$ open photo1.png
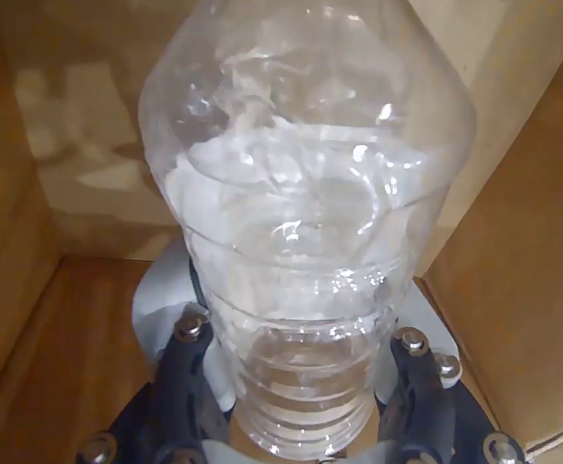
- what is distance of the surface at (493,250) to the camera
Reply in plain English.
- About 22 centimeters from the camera.
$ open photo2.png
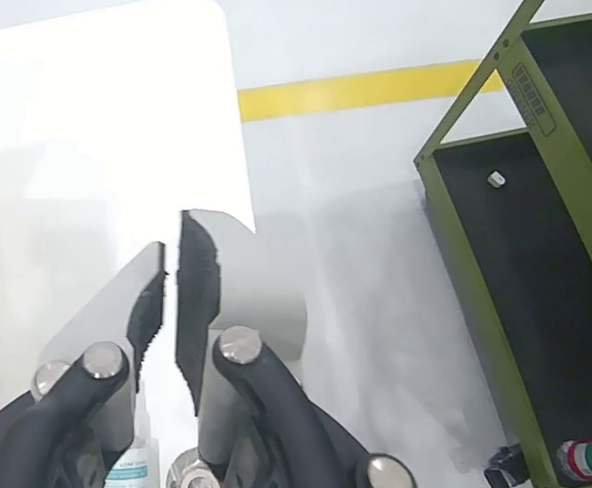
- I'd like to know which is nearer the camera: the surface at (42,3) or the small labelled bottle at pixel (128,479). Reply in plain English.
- The closer one is the small labelled bottle at pixel (128,479).
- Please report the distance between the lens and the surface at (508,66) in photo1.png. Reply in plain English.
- 18 centimeters or so.
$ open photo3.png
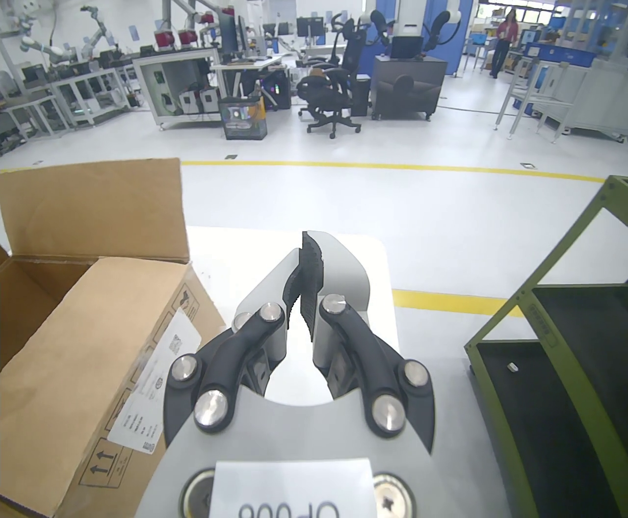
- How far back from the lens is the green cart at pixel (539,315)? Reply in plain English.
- The depth is 55 centimeters.
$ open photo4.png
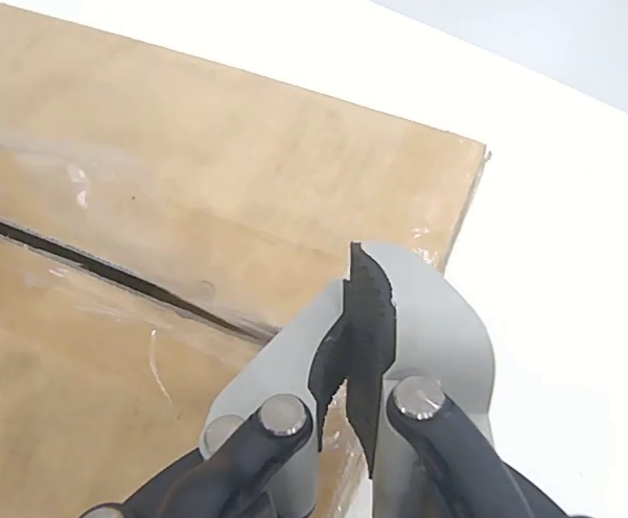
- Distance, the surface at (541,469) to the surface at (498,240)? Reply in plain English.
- ~17 centimeters
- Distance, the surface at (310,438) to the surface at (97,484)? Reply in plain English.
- roughly 11 centimeters
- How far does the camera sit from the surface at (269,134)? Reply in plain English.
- The surface at (269,134) sits about 23 centimeters away.
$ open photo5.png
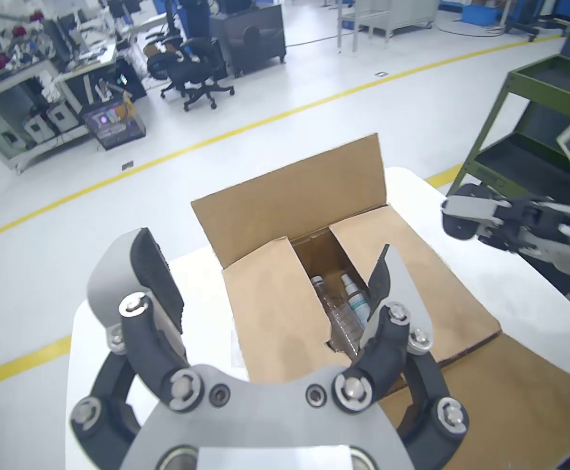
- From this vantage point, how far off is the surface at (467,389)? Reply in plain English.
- That's 23 centimeters.
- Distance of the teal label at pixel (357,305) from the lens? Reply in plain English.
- I'd say 43 centimeters.
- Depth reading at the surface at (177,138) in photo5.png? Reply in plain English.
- It's 218 centimeters away.
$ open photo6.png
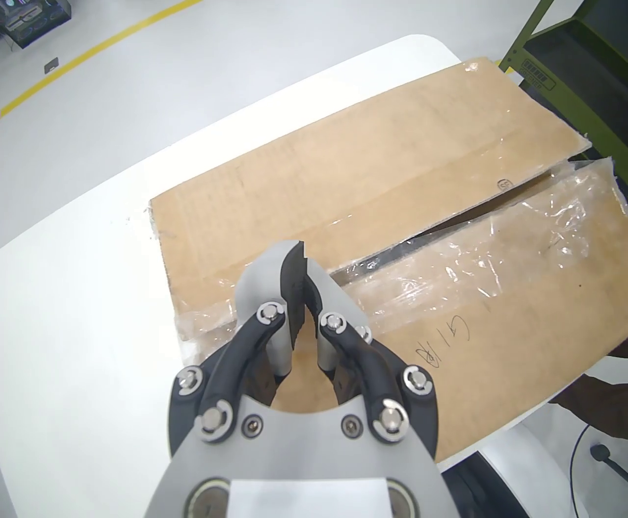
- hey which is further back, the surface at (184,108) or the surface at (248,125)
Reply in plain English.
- The surface at (184,108) is the more distant one.
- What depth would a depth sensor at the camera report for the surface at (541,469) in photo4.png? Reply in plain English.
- About 30 centimeters from the camera.
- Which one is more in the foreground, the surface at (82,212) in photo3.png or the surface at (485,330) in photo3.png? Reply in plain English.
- The surface at (82,212) in photo3.png, it seems.
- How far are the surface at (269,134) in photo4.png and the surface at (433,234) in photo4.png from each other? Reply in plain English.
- About 9 centimeters apart.
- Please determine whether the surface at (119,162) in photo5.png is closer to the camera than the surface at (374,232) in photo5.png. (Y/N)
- N
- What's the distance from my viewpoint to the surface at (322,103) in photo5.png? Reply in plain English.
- 225 centimeters.
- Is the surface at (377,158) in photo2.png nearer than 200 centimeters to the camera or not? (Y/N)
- Y
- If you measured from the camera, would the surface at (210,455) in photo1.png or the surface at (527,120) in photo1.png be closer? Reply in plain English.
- The closer one is the surface at (210,455) in photo1.png.
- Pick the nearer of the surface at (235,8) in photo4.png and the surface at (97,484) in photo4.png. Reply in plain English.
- The surface at (97,484) in photo4.png is nearer the lens.
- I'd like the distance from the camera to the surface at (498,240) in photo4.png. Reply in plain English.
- 38 centimeters from the camera.
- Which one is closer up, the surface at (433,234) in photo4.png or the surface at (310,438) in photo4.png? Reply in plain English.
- It looks like the surface at (310,438) in photo4.png is nearer.
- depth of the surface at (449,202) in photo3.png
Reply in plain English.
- About 169 centimeters.
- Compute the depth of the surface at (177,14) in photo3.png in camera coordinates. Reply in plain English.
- About 314 centimeters.
